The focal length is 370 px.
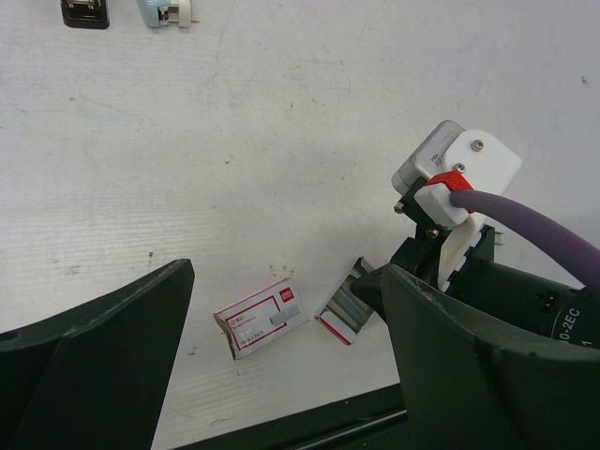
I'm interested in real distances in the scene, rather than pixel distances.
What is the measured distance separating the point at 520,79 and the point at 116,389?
21.41 inches

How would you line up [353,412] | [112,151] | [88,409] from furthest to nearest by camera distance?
[353,412]
[112,151]
[88,409]

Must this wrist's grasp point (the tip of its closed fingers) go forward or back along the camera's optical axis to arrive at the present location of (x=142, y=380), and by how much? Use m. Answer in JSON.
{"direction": "back", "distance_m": 0.044}

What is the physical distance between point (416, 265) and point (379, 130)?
20.6 centimetres

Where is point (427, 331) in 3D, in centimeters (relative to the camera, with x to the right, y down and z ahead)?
(3.4, 2.7, 9.6)

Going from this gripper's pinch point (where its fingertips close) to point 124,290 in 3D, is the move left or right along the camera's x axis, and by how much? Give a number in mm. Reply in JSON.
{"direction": "left", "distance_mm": 46}

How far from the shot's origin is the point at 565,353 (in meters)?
0.060

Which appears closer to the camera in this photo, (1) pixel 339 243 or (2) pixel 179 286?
(2) pixel 179 286

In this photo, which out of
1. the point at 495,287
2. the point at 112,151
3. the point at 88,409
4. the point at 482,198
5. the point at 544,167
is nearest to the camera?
the point at 88,409

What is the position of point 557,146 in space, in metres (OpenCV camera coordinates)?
(0.330, -0.105, 0.463)

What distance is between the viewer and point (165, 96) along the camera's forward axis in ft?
0.994

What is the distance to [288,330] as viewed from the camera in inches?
11.62

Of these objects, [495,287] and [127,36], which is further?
[127,36]

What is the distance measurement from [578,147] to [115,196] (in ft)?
1.807

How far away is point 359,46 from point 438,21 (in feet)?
0.403

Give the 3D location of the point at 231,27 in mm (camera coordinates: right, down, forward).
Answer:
(-61, -184, 334)

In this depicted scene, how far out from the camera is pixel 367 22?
0.389 meters

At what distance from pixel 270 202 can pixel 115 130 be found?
134 millimetres

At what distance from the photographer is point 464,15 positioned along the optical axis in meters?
0.444

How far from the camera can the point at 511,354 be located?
0.060m

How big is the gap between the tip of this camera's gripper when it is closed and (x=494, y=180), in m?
0.109

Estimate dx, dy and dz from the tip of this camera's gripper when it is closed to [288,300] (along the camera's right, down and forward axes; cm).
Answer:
(-0.3, 4.1, 14.9)

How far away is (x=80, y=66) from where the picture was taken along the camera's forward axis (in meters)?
0.284

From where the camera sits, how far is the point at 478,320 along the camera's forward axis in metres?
0.087

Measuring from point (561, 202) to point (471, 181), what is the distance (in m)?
0.370

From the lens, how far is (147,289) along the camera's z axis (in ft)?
0.357

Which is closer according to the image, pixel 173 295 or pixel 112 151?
pixel 173 295
